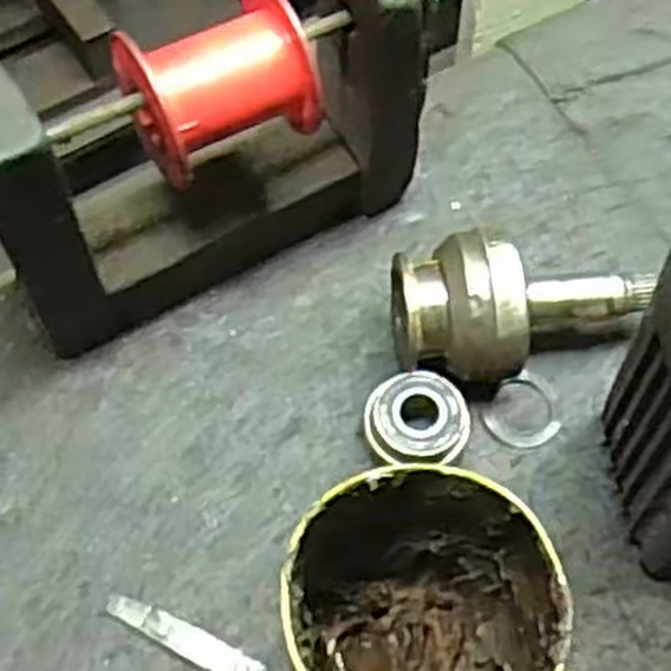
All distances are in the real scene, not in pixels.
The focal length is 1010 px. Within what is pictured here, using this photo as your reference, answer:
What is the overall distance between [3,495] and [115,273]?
9.5 centimetres

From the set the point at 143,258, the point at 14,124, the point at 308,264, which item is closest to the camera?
the point at 14,124

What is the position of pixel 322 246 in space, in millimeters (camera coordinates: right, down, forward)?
(-6, -39, 440)

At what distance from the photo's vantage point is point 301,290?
42.8 cm

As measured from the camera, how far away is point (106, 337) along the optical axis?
405 mm

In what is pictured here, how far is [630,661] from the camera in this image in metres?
0.357

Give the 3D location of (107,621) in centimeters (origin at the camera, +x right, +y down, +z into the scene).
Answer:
(-8.2, 10.3, 36.5)

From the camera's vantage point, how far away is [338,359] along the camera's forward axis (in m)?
0.415

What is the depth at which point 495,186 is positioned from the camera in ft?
1.495

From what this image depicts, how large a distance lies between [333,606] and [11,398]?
0.157m

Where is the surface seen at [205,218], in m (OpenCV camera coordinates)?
(-0.051, -0.046, 0.394)

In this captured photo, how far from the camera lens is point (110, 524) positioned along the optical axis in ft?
1.254

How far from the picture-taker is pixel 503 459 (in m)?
0.393

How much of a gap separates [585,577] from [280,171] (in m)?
0.196

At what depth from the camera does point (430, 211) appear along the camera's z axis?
447 mm

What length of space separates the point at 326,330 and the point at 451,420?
0.242ft

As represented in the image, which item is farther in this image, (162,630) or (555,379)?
(555,379)

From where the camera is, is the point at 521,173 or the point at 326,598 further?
the point at 521,173

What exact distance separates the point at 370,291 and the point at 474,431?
0.247 ft

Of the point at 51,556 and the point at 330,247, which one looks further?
the point at 330,247

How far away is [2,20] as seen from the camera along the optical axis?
0.679 meters

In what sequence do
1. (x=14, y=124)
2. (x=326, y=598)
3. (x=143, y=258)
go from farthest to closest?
(x=143, y=258) > (x=326, y=598) > (x=14, y=124)

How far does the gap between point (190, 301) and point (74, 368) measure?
0.055m
